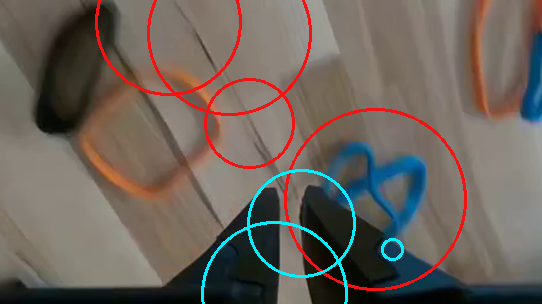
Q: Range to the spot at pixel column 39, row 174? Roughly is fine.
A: Close to 0.18m.
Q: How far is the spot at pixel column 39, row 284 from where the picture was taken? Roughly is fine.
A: It's about 0.20m away.
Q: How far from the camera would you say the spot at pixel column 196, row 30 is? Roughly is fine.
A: It's roughly 0.17m from the lens.
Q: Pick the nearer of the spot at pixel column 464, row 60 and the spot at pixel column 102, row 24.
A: That's the spot at pixel column 102, row 24.
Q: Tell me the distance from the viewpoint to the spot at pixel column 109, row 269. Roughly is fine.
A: I'd say 0.20m.
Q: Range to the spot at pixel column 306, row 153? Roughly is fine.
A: 0.20m.
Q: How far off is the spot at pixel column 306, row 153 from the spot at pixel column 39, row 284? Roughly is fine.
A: Roughly 0.15m in a straight line.
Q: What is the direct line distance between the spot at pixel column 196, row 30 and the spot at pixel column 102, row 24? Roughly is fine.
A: 0.04m or so.
